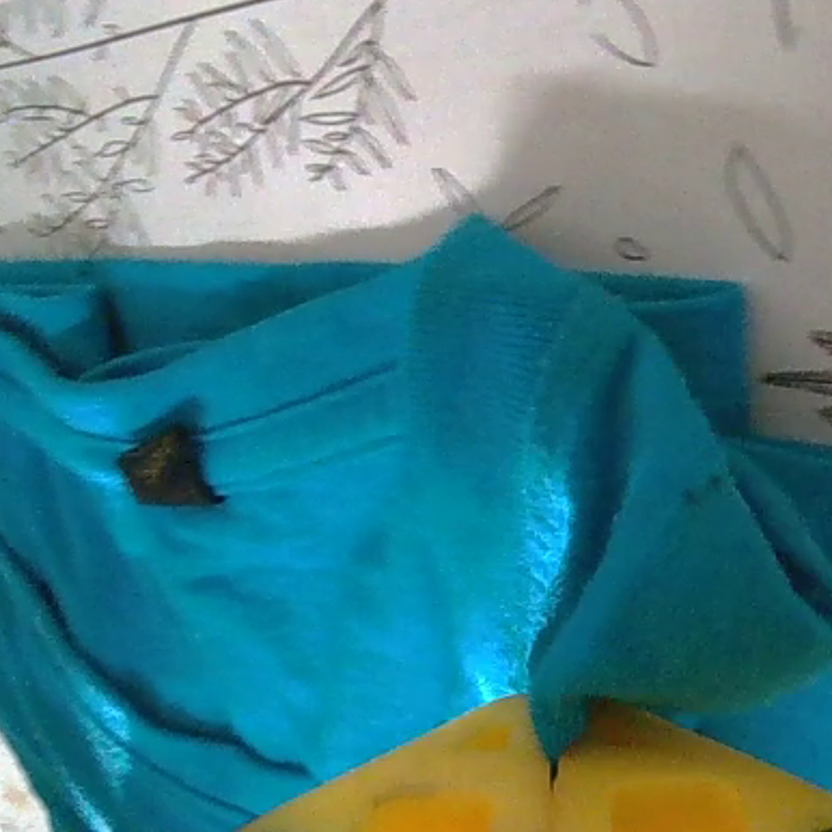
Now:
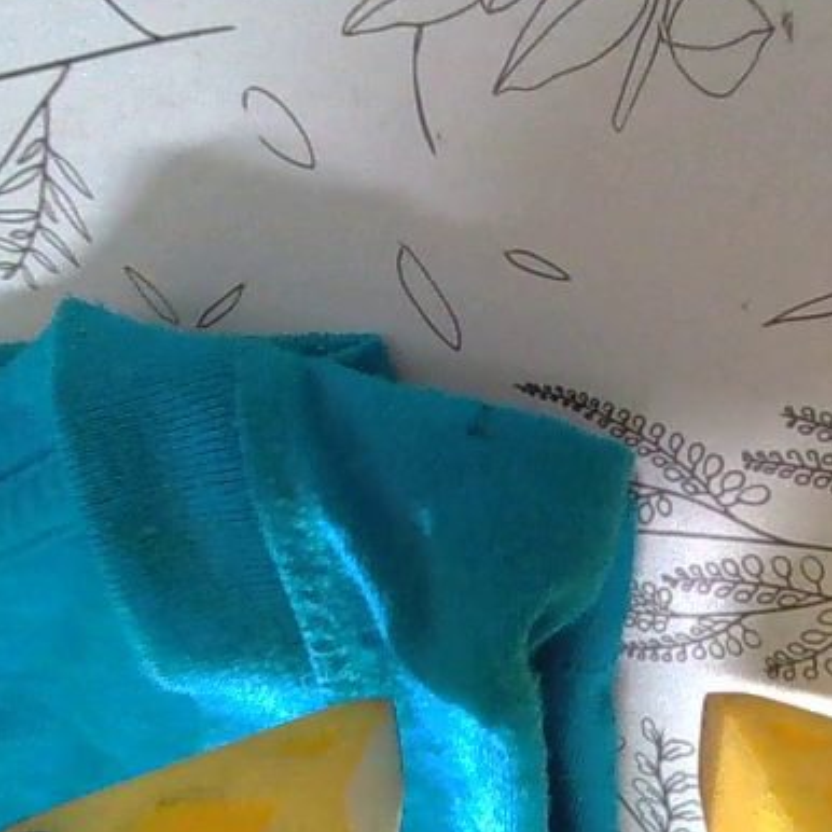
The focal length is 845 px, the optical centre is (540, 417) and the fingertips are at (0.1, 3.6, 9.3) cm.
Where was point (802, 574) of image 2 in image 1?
out of view
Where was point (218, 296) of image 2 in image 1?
[530, 197]
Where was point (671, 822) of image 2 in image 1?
out of view
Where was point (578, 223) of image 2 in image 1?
out of view
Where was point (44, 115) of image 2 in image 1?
[374, 17]
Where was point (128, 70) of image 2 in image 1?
out of view
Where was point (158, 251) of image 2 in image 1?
[473, 153]
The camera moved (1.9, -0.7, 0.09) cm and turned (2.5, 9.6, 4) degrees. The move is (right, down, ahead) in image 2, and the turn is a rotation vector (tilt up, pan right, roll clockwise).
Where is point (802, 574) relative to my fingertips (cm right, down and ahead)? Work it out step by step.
In image 1: out of view, so can't triangulate
Depth ≈ 9.2 cm
Right of the camera = (x - centre x) * depth / focal length = (802 - 540) * 9.2 / 845 = 2.9 cm
Down from the camera = (y - centre y) * depth / focal length = (574 - 417) * 9.2 / 845 = 1.7 cm
Offset = (right, down, depth) - fingertips = (2.9, 1.7, 9.2) - (0.1, 3.6, 9.3) = (2.8, -1.9, -0.1) cm
Between the fingers? maybe
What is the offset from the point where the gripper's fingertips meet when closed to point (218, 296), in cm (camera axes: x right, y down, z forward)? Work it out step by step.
In image 1: (530, 197)
Lens distortion: small
With the camera's turn undone = (530, 197) rotated by (-2.5, -9.6, -4) degrees = (373, 239)
Disparity in x = 373 - 218 = 155 px
Pixels from centre = 373 - 540 = -167 px
Depth = (focal length * move right - pixels from centre * move ahead) / disparity = (845 * 1.9 - (-167) * 0.09) / 155 = (1605.5 - (-15.03)) / 155 = 1620.53 / 155 = 10.5 cm
Right of the camera = (x - centre x) * depth / focal length = (218 - 540) * 10.5 / 845 = -4.0 cm
Down from the camera = (y - centre y) * depth / focal length = (296 - 417) * 10.5 / 845 = -1.5 cm
Offset = (right, down, depth) - fingertips = (-4.0, -1.5, 10.5) - (0.1, 3.6, 9.3) = (-4.1, -5.1, 1.2) cm
Between the fingers? no
